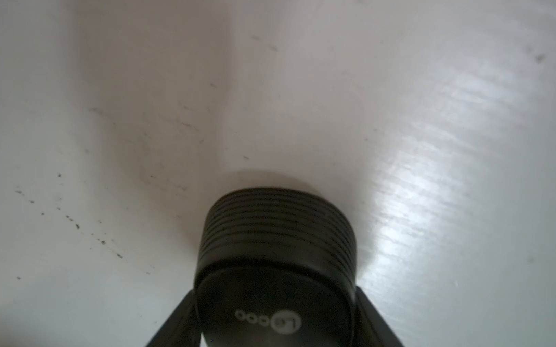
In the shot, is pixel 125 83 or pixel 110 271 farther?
pixel 110 271

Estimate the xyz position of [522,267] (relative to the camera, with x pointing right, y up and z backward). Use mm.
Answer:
(86, -31, -85)

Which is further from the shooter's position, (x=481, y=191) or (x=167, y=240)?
(x=167, y=240)

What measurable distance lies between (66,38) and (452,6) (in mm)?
129

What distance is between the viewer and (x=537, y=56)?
2.54 inches

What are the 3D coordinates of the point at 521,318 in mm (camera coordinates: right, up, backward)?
(93, -52, -92)

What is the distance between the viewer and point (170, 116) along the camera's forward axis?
0.286ft

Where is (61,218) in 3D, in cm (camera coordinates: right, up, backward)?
(-11.4, -2.2, -11.6)

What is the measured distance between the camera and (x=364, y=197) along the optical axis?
8.7 cm

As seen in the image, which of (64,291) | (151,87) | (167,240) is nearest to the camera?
(151,87)

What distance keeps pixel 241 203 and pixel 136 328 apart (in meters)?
0.12

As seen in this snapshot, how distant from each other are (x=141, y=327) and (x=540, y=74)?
0.659 ft

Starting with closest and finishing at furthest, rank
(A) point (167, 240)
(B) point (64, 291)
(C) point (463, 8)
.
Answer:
(C) point (463, 8)
(A) point (167, 240)
(B) point (64, 291)

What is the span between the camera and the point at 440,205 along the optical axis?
8.3 cm

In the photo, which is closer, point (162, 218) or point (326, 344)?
point (326, 344)

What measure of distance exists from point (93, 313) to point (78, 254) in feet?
0.14

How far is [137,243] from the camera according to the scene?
0.11 m

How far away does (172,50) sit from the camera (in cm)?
7.9

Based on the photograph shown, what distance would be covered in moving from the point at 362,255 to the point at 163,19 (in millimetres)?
110

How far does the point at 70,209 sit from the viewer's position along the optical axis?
11.2 cm

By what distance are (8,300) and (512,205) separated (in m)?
0.28

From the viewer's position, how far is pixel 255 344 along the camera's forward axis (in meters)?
0.07

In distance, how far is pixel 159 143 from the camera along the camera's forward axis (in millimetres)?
92
